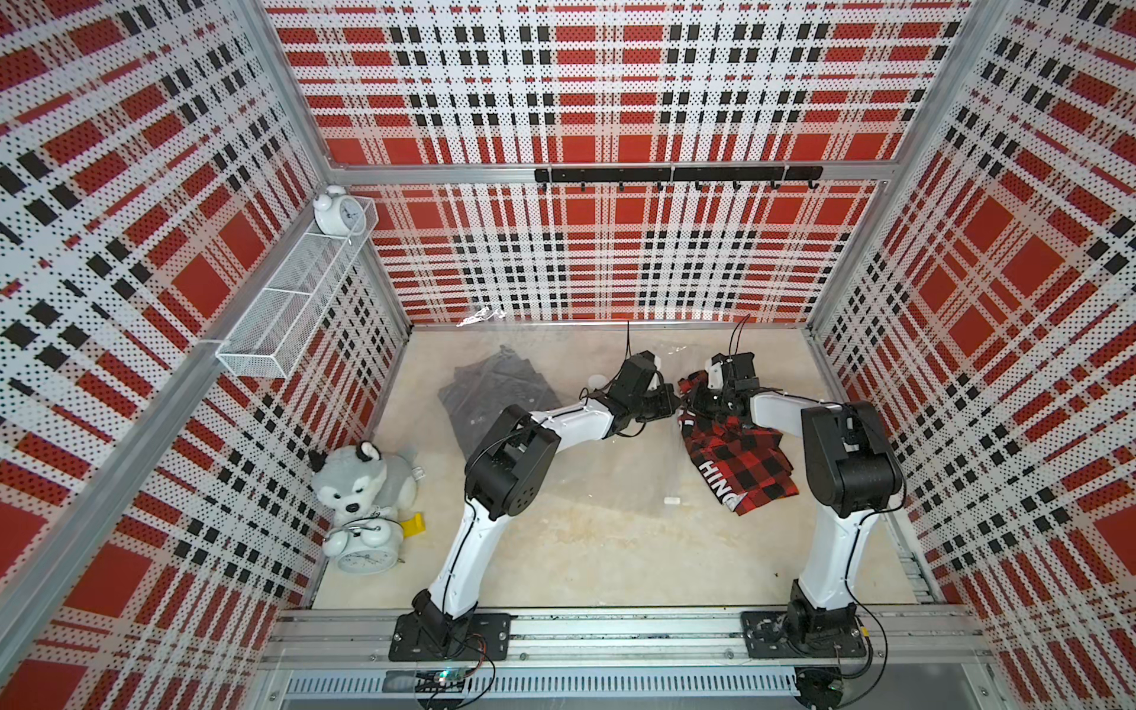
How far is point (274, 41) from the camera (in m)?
0.736
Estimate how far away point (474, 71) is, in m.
0.786
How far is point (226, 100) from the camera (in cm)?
67.9
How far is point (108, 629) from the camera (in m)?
0.508
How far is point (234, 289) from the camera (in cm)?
68.8
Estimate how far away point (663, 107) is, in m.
0.835
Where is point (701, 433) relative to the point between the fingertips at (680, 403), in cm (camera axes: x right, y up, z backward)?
4.7, -6.7, -0.2
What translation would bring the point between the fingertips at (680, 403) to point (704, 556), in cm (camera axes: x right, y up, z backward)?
2.0, -28.5, 13.7
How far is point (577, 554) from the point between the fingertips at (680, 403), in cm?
38.7
